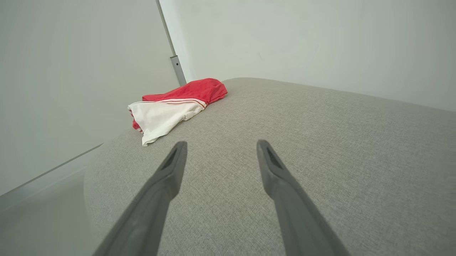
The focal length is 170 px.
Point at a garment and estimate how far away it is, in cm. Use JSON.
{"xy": [170, 107], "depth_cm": 36.5}
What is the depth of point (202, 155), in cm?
25.9
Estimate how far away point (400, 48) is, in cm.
36.6
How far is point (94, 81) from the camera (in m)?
0.807
